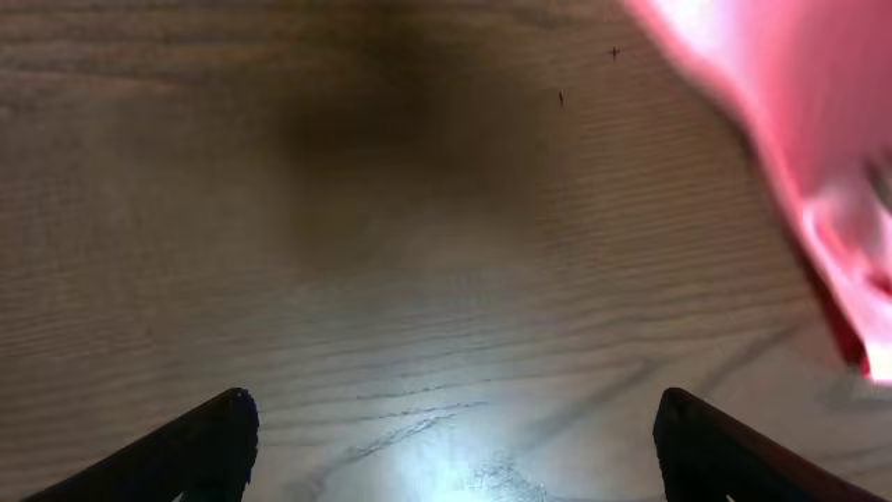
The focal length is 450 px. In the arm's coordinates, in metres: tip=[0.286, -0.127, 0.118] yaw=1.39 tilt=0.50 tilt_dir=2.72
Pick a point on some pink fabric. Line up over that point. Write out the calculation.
Pink fabric: pixel (788, 57)
Where the gripper would land: (413, 327)
Error right in the picture ≈ 0.203 m
Error up in the picture ≈ 0.146 m
Picture right, in the arm's axes = (cos(yaw), sin(yaw)) = (cos(1.39), sin(1.39)) = (0.180, 0.984)
Picture up, in the arm's axes = (-sin(yaw), cos(yaw)) = (-0.984, 0.180)
Move = error right × picture right + error up × picture up = 0.203 × (0.180, 0.984) + 0.146 × (-0.984, 0.180) = (-0.107, 0.226) m
New position = tip + move = (0.286, -0.127) + (-0.107, 0.226) = (0.179, 0.099) m
Length of the move = √((-0.107)² + 0.226²) = 0.250 m
Lined up to begin with (within 0.02 m)? 0.250 ≥ 0.02, so no
